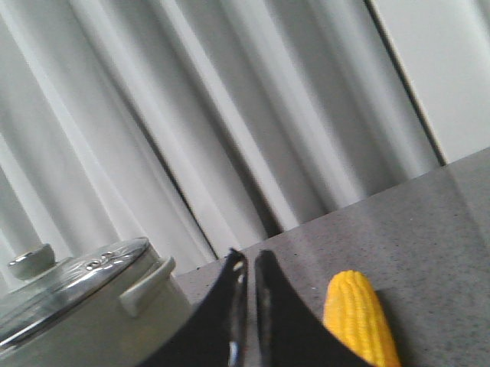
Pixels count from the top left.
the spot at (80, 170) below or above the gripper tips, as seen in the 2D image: above
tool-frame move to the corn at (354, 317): 8.0 cm right, then 12.5 cm down, then 12.4 cm forward
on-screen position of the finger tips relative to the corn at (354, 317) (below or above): above
